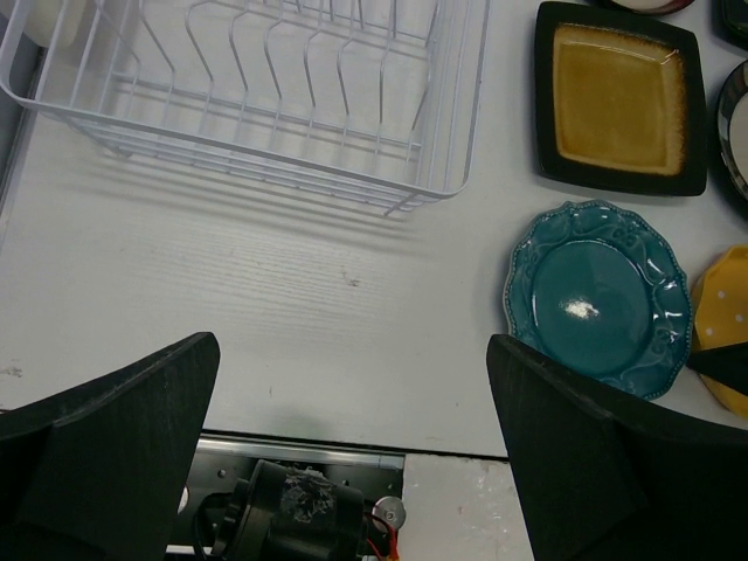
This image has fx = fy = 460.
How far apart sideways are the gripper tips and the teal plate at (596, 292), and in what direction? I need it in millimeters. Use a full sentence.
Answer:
The side-to-side move that centers the gripper on the teal plate is 228 mm right.
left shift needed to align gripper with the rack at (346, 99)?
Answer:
Yes.
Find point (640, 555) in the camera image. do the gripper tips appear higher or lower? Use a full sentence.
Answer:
The gripper tips are higher in the camera image.
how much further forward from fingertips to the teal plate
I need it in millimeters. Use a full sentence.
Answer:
The remaining forward travel before the fingers are even with the teal plate is 198 mm.
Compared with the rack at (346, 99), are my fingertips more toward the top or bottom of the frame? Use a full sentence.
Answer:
The fingertips are closer to the bottom edge than the rack at (346, 99).
